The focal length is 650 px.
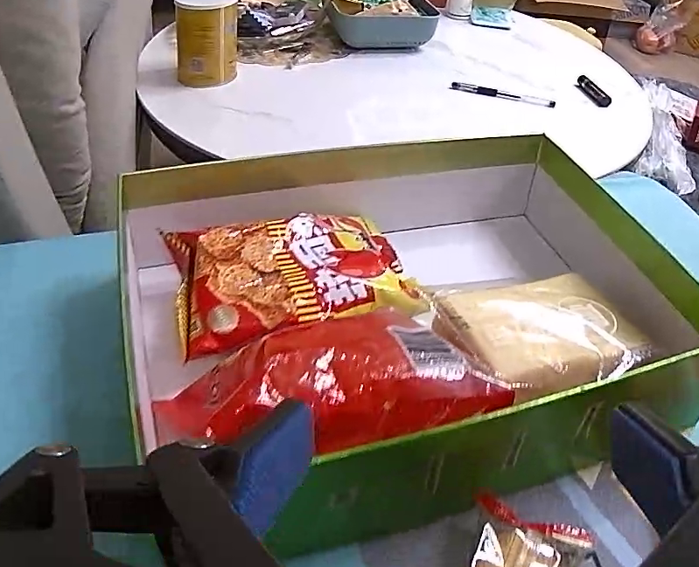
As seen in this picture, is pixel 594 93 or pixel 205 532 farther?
pixel 594 93

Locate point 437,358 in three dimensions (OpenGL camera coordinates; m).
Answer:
(0.033, -0.029, -0.248)

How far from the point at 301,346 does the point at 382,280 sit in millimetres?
112

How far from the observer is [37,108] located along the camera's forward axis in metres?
0.471

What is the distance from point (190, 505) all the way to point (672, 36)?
108.00 inches

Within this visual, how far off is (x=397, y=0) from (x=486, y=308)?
80.6cm

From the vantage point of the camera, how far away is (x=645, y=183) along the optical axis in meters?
0.516

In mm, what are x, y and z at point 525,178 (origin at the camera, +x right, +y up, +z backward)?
(120, 72, -436)

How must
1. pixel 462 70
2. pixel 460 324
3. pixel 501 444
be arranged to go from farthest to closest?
1. pixel 462 70
2. pixel 460 324
3. pixel 501 444

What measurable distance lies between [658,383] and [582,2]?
2.118 m

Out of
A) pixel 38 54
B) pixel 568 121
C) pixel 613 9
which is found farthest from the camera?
pixel 613 9

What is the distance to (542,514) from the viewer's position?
27.9 cm

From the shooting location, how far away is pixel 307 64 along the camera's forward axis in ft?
2.933

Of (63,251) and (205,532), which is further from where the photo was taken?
(63,251)

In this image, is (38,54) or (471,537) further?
(38,54)

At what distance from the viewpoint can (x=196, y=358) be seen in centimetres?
30.9

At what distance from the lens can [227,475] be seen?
106 millimetres

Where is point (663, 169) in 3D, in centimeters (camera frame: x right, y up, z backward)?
(42.3, 15.6, -80.8)

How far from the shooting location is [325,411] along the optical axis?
0.227 meters

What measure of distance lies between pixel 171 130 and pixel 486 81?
0.446 m

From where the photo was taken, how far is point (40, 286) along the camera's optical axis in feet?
1.235

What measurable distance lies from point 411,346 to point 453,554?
0.315ft

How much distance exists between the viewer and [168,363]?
33.4 centimetres
